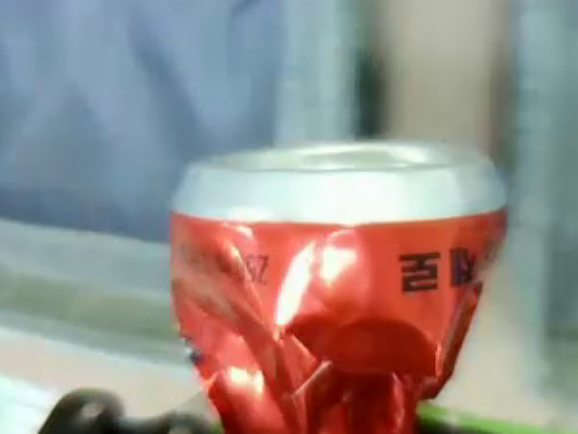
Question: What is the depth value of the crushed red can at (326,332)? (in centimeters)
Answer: Approx. 10.4cm.

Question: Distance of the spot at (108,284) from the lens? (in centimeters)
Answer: Approx. 40.7cm.

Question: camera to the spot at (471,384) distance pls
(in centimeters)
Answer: Approx. 37.6cm.

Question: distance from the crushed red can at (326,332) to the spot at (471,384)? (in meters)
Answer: Approx. 0.298m.

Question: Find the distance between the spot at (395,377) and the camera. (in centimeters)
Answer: Approx. 10.7cm.

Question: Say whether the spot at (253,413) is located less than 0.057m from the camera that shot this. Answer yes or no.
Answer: No.

